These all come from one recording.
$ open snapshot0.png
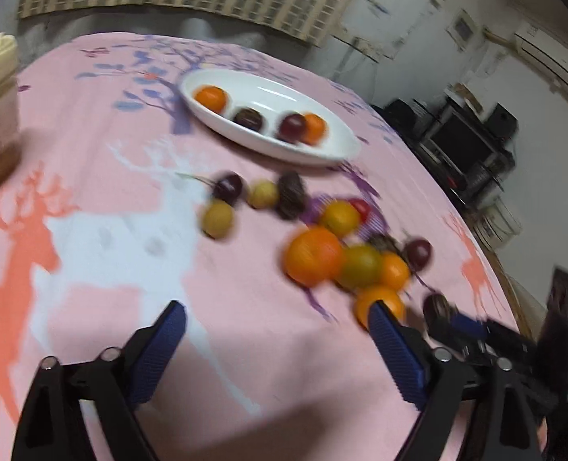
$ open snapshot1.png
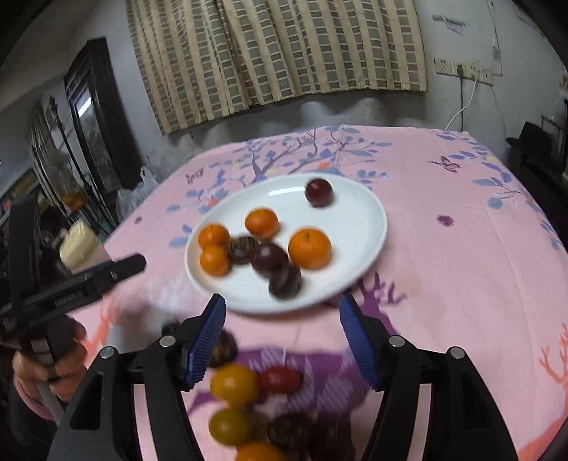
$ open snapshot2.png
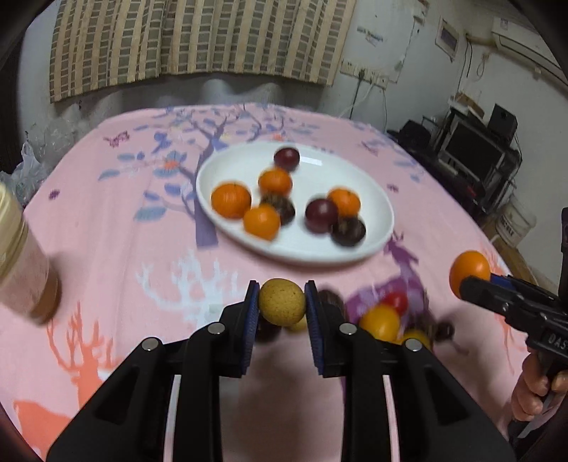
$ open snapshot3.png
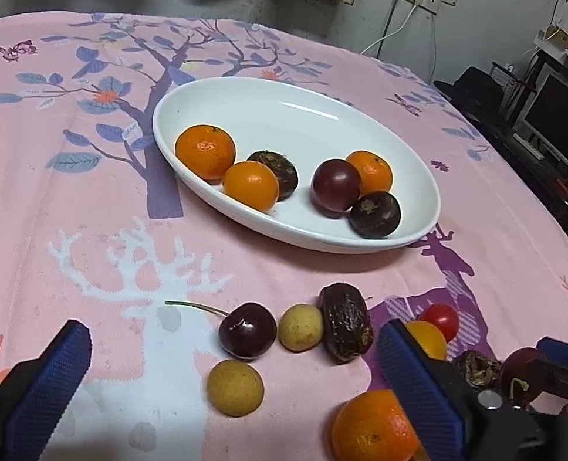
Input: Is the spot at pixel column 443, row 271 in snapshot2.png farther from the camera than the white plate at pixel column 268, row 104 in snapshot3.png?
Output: No.
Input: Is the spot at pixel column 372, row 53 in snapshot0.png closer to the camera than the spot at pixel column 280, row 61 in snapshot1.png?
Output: No.
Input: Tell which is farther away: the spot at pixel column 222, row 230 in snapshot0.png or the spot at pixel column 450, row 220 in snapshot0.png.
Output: spot at pixel column 450, row 220 in snapshot0.png
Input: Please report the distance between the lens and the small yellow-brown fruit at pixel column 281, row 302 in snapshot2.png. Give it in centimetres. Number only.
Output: 10.6
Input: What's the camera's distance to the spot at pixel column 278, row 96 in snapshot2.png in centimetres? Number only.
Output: 94.8
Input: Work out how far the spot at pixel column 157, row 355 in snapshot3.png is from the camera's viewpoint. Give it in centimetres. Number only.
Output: 16.4
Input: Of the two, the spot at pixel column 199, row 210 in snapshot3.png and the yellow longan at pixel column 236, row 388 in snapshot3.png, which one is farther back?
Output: spot at pixel column 199, row 210 in snapshot3.png
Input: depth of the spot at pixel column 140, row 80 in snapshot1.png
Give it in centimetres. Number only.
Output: 97.6
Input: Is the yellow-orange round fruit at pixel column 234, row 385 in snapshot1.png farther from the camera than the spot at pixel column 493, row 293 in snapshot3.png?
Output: No.
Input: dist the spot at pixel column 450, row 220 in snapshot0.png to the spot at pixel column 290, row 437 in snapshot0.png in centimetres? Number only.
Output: 46.6
